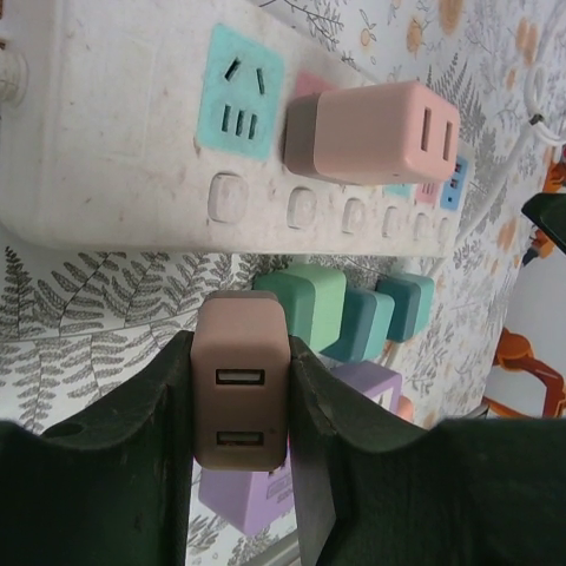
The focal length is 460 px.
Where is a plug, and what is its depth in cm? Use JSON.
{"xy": [242, 347], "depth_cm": 11.8}
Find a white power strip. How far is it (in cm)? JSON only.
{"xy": [107, 164], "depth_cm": 11.5}
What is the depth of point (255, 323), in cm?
12.7
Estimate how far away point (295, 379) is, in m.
0.112
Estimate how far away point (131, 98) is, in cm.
11.5
